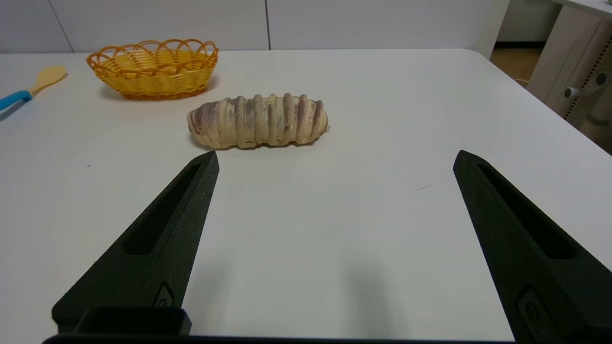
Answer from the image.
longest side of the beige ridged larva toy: 151 millimetres
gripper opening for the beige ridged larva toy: 56 millimetres
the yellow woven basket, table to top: 50 millimetres
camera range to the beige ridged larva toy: 325 millimetres
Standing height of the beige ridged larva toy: 43 millimetres
